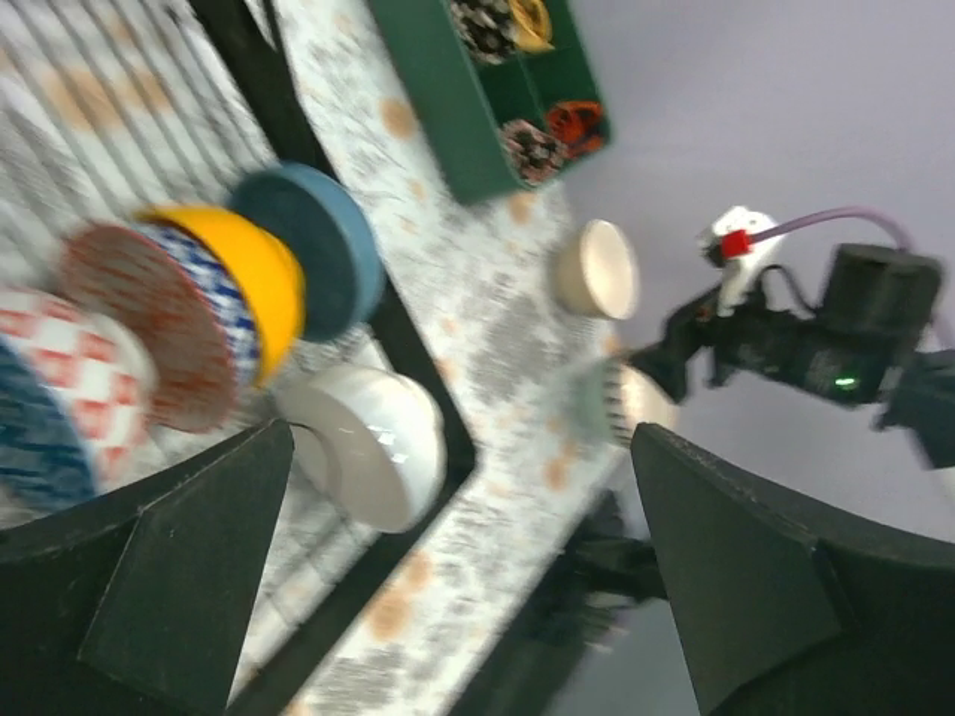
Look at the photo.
Query: If someone blew on the blue bowl at (x=303, y=208) from the side facing away from the middle of the photo, which way would it drift in the image, left or right?
Result: Right.
Query: Does the red-and-white diamond-patterned ceramic bowl at (x=91, y=369) come before or after the image centre in a right-to-left scan?
Result: After.
